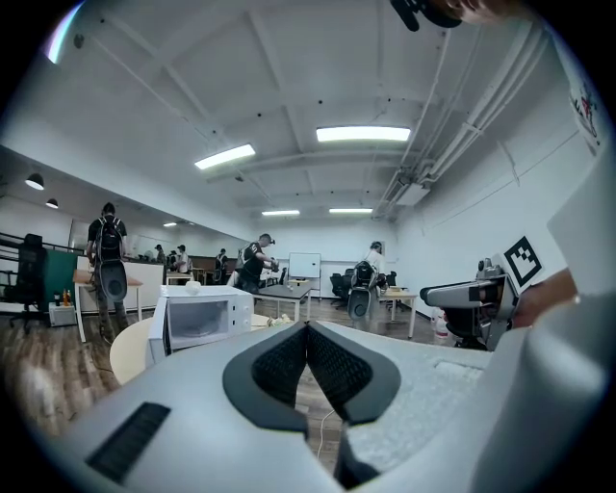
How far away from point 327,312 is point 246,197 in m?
4.617

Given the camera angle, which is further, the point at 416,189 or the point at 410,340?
the point at 416,189

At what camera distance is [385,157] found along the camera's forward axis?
2.655 m

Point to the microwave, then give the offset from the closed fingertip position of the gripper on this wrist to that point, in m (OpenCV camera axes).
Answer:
[199,320], offset (-0.622, 0.356, 0.554)

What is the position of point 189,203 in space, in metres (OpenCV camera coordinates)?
(-3.136, -1.184, 3.124)

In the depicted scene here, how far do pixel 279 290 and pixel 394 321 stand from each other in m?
2.842

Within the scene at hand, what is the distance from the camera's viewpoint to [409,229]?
4210 millimetres

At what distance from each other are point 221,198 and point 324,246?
162.30 inches

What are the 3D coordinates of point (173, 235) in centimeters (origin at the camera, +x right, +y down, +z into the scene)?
(-595.3, -57.5, 508.6)

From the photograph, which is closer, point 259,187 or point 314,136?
point 314,136

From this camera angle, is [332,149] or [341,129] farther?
[332,149]

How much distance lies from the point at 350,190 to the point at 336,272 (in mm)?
3052

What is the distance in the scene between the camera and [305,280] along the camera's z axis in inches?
208.71

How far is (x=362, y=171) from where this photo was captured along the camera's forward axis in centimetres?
336.0

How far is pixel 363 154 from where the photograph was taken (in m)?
2.756

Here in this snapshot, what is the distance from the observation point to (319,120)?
2.115 meters

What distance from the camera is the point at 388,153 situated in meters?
2.469

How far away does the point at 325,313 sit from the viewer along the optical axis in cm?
371.9
